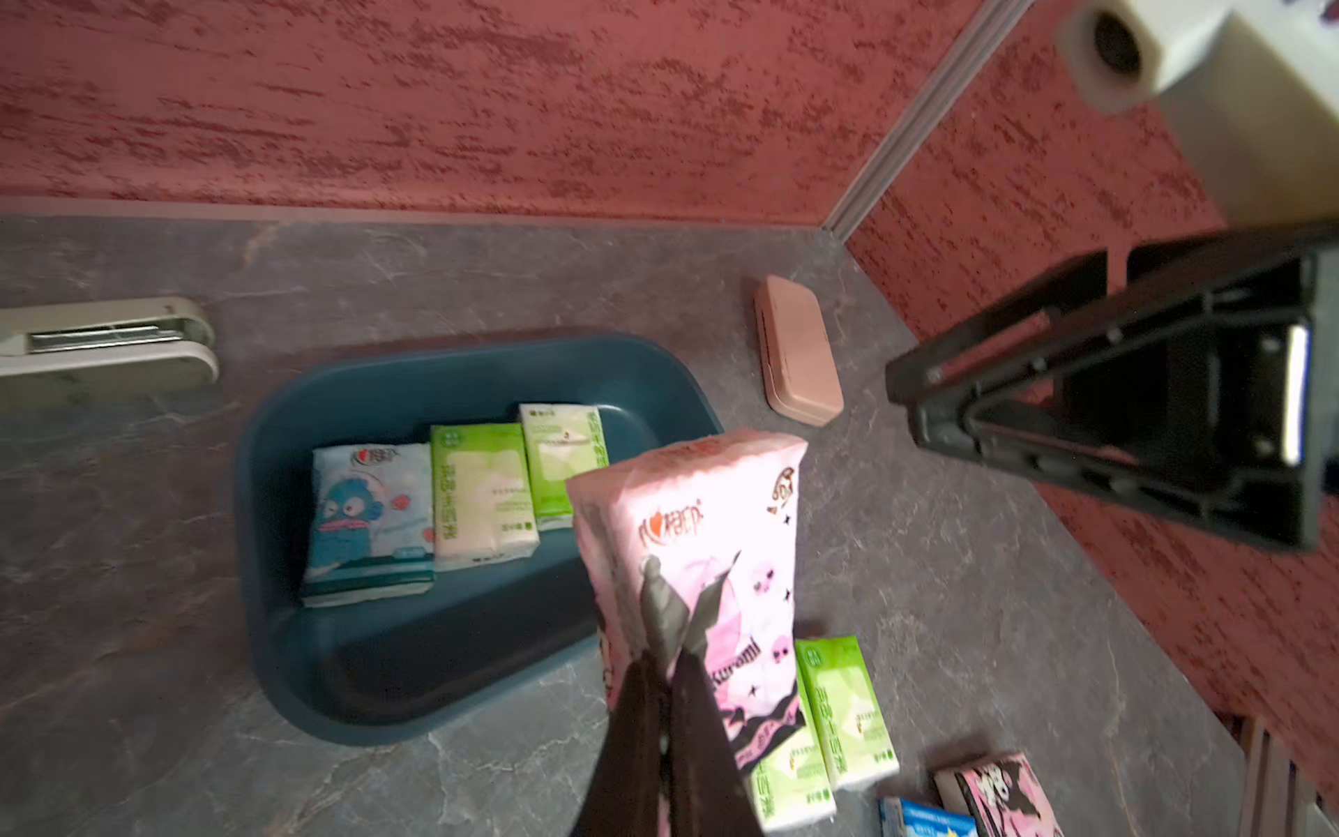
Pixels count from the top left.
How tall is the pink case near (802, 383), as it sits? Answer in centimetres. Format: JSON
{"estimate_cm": 3.1}
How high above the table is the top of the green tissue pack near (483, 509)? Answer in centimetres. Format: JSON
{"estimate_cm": 3.4}
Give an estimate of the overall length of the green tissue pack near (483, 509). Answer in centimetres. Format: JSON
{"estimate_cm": 7.6}
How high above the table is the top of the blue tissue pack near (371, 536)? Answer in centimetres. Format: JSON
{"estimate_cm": 3.6}
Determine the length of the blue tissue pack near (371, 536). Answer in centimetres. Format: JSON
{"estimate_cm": 7.2}
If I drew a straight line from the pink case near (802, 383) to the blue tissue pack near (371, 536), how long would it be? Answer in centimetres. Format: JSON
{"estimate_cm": 35.1}
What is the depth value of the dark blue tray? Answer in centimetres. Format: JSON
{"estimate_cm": 22.5}
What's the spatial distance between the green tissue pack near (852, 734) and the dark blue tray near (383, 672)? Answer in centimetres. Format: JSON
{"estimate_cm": 25.9}
